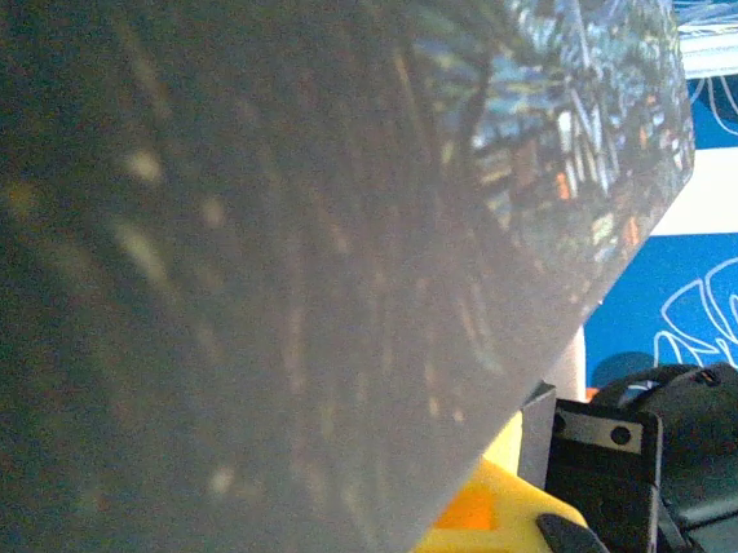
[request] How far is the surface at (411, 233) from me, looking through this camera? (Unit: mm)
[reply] 46 mm
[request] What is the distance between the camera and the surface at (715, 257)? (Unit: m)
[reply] 0.652 m
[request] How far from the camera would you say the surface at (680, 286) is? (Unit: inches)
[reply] 25.8 in
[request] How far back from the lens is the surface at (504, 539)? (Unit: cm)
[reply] 5.9 cm
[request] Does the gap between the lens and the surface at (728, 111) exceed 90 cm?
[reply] no
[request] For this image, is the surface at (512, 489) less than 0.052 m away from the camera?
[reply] no
